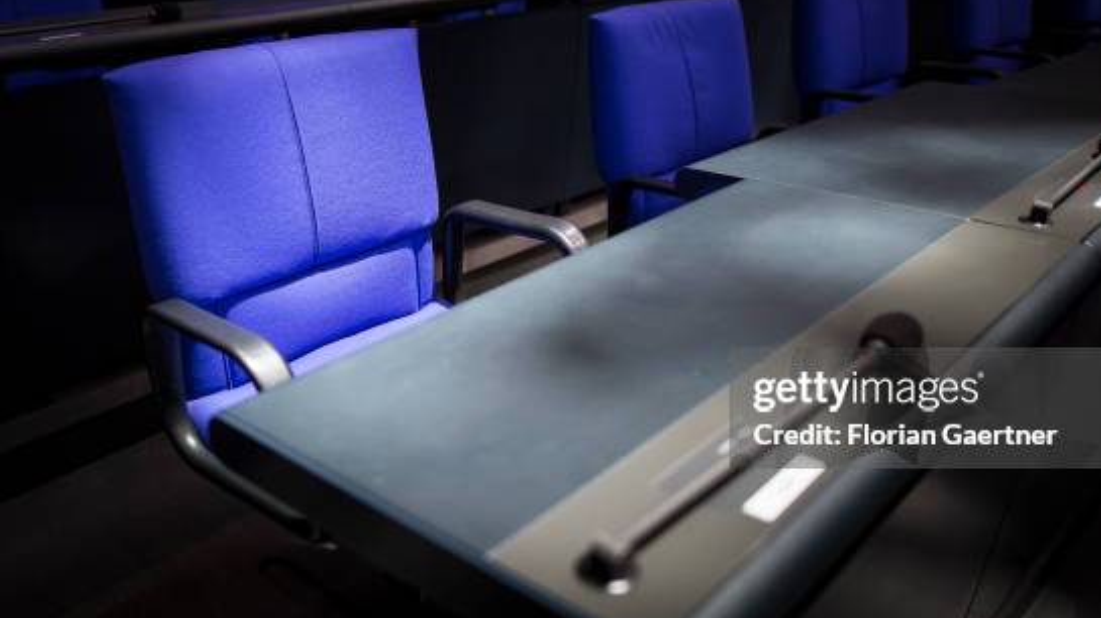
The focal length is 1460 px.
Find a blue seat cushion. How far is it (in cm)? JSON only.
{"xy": [308, 364], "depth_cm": 231.7}
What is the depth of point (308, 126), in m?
2.277
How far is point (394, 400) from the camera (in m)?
1.721
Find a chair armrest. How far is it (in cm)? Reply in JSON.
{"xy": [176, 410], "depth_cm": 215.8}
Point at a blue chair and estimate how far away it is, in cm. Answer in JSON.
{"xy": [283, 219], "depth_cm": 225.5}
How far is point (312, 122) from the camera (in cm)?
228.0
